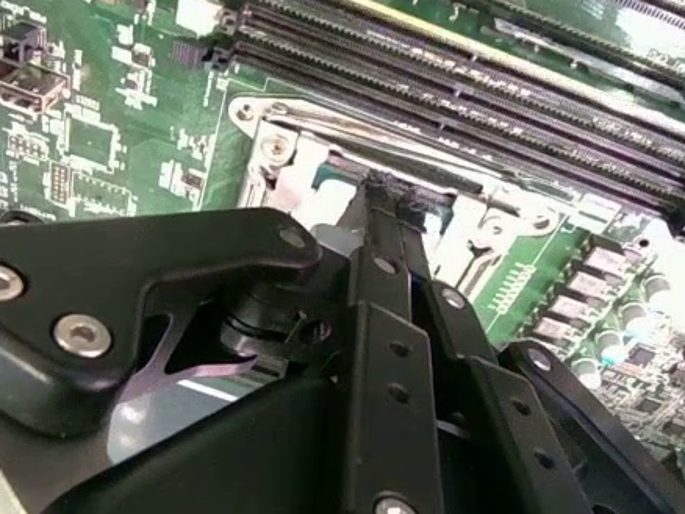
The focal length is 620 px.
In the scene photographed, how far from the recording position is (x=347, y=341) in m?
0.091

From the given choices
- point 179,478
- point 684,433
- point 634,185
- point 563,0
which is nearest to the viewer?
point 179,478

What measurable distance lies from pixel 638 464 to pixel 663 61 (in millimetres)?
105

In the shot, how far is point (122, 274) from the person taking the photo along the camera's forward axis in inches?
3.26

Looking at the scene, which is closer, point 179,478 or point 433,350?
point 179,478

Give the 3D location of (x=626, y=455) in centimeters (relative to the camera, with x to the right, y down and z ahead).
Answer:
(4.6, 3.2, 10.1)

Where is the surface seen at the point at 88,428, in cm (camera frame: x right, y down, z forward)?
(-3.0, 2.0, 7.2)

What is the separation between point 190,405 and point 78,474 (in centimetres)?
18.0

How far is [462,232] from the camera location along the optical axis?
0.618 feet

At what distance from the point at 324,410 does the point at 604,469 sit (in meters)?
0.050

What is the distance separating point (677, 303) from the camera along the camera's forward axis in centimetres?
20.0

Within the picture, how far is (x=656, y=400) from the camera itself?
227 millimetres

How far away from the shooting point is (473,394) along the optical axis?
0.313 ft

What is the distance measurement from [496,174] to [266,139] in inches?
2.63

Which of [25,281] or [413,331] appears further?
[413,331]

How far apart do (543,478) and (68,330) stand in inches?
2.40

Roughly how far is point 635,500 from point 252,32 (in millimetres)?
138

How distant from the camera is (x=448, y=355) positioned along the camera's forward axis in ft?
0.351

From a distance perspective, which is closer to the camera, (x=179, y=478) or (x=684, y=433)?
(x=179, y=478)

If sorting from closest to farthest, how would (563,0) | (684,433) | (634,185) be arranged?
(563,0), (634,185), (684,433)

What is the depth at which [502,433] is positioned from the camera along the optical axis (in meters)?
0.085

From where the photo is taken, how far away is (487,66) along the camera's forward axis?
15.9 centimetres

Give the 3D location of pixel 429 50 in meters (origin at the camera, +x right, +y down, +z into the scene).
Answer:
(0.022, -0.053, 0.161)
